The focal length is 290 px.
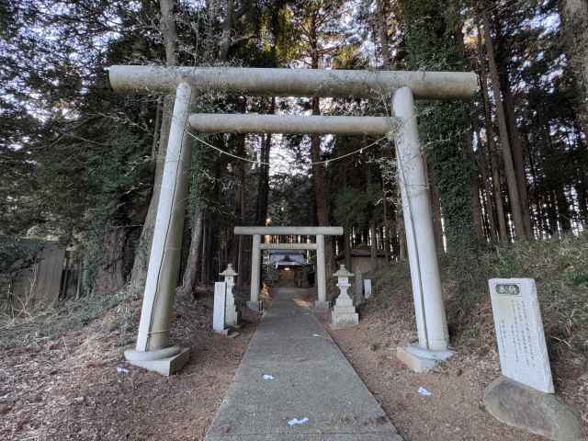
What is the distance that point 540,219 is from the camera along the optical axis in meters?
13.5

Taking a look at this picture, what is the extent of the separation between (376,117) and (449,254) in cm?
377

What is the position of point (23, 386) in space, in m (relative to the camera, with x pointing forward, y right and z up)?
(2.54, -2.40, -1.47)

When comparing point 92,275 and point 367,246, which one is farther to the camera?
point 367,246

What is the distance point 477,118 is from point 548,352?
9.32 metres

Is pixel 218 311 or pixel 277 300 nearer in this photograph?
pixel 218 311

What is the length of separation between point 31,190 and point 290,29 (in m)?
11.1

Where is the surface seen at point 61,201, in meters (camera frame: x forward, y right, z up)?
(7.26, -5.90, 0.48)

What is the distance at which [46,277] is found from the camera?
6.53m

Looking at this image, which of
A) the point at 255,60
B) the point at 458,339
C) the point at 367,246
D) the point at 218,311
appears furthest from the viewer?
the point at 367,246

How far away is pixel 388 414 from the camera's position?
100 inches

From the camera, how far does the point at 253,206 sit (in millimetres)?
21156

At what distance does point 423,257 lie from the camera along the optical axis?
3.52 meters

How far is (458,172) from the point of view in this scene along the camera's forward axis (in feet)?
19.0

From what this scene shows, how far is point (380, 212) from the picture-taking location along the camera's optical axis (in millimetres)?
12797

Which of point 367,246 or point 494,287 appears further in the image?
point 367,246

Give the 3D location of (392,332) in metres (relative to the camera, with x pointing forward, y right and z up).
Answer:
(5.11, 1.76, -1.99)

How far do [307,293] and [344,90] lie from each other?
14144mm

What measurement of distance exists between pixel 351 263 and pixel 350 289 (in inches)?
232

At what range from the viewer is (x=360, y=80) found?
3.88 metres

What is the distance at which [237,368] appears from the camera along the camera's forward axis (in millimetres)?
3732

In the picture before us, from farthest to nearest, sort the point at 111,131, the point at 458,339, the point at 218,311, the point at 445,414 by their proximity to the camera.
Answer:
the point at 111,131 > the point at 218,311 > the point at 458,339 > the point at 445,414

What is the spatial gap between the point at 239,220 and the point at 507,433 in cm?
1325
